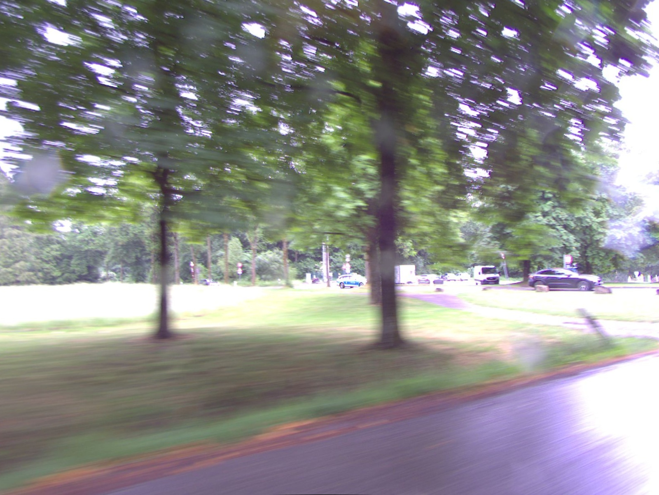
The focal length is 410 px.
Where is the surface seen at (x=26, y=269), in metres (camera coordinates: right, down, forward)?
(-58.80, 4.05, 78.23)

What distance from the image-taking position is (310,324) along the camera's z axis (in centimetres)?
1219

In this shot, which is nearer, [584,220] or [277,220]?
[277,220]

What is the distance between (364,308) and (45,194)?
1228cm

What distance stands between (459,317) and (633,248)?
36.6 metres

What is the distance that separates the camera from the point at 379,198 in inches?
318

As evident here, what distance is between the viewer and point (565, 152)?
7.50 m

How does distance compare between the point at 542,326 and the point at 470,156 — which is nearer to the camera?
the point at 470,156

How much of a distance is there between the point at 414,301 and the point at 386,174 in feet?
48.3

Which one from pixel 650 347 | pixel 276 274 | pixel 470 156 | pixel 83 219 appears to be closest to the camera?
pixel 650 347

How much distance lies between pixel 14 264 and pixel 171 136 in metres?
94.0

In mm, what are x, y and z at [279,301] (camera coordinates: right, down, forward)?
(-3092, 3160, 24776)

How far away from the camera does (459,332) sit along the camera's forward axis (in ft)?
35.1

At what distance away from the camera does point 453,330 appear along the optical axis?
11.1 metres

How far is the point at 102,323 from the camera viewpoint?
15013mm

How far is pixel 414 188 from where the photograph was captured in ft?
37.5

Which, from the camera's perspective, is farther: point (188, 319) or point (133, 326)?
point (188, 319)

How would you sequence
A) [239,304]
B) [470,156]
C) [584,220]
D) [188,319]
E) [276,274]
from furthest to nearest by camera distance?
[276,274]
[584,220]
[239,304]
[188,319]
[470,156]

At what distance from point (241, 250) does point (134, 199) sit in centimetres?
6097

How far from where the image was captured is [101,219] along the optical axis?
13650 millimetres

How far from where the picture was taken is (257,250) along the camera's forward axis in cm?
7937

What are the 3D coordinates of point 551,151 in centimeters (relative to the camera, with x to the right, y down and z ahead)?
(432, -180, 795)

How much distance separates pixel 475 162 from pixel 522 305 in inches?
342
